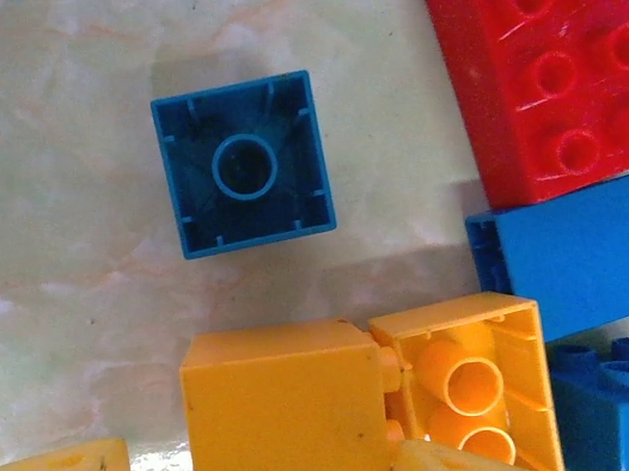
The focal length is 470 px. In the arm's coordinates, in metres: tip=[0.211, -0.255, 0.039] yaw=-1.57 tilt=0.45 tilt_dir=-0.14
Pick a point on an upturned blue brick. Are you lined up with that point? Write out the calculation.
Upturned blue brick: pixel (243, 160)
Going straight down, the gripper lands at: (260, 433)
Gap right in the picture ≈ -0.003 m
Gap up in the picture ≈ 0.058 m
Picture right, in the arm's axes = (cos(yaw), sin(yaw)) = (cos(-1.57), sin(-1.57)) = (0.001, -1.000)
Picture up, in the arm's axes = (-sin(yaw), cos(yaw)) = (1.000, 0.001)
Move = gap right × picture right + gap up × picture up = -0.003 × (0.001, -1.000) + 0.058 × (1.000, 0.001) = (0.058, 0.003) m
New position = tip + move = (0.211, -0.255) + (0.058, 0.003) = (0.269, -0.252) m
Length of the move = √(0.058² + 0.003²) = 0.058 m
Lined up (within 0.02 m)? 0.058 ≥ 0.02, so no
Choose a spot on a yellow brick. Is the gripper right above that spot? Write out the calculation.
Yellow brick: pixel (285, 418)
Going straight down, the gripper lands at: (260, 433)
Gap right in the picture ≈ 0.004 m
Gap up in the picture ≈ 0.005 m
Picture right, in the arm's axes = (cos(yaw), sin(yaw)) = (cos(-1.57), sin(-1.57)) = (0.001, -1.000)
Picture up, in the arm's axes = (-sin(yaw), cos(yaw)) = (1.000, 0.001)
Move = gap right × picture right + gap up × picture up = 0.004 × (0.001, -1.000) + 0.005 × (1.000, 0.001) = (0.005, -0.004) m
New position = tip + move = (0.211, -0.255) + (0.005, -0.004) = (0.216, -0.259) m
Length of the move = √(0.005² + (-0.004)²) = 0.006 m
Lined up (within 0.02 m)? 0.006 < 0.02, so yes
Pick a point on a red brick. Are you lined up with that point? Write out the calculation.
Red brick: pixel (541, 96)
Going straight down, the gripper lands at: (260, 433)
Gap right in the picture ≈ 0.057 m
Gap up in the picture ≈ 0.070 m
Picture right, in the arm's axes = (cos(yaw), sin(yaw)) = (cos(-1.57), sin(-1.57)) = (0.001, -1.000)
Picture up, in the arm's axes = (-sin(yaw), cos(yaw)) = (1.000, 0.001)
Move = gap right × picture right + gap up × picture up = 0.057 × (0.001, -1.000) + 0.070 × (1.000, 0.001) = (0.070, -0.057) m
New position = tip + move = (0.211, -0.255) + (0.070, -0.057) = (0.281, -0.312) m
Length of the move = √(0.070² + (-0.057)²) = 0.090 m
Lined up (within 0.02 m)? 0.090 ≥ 0.02, so no
